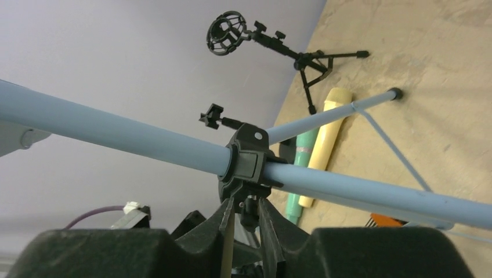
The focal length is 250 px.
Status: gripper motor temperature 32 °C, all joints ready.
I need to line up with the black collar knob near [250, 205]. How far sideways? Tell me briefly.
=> 0.2 cm to the right or so.
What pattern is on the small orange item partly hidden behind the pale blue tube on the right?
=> Dark stripes
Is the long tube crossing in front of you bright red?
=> No, the tube is pale blue.
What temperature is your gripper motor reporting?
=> 32 °C
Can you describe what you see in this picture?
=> I see pale blue tubes joined by a black clamp, with a small black tripod stand, a pale yellow cylinder and a green object on a beige surface behind them.
